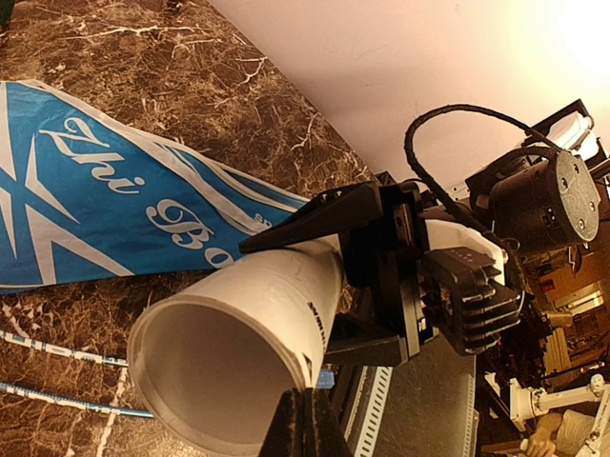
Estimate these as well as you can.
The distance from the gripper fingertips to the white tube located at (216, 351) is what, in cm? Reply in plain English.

The gap from the gripper tips to the white tube located at (216, 351) is around 5.2 cm.

